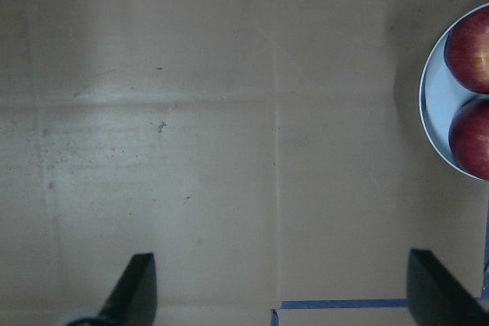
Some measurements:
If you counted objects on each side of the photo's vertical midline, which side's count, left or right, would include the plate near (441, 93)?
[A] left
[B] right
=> B
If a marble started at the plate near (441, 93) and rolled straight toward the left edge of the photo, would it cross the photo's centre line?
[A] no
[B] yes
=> B
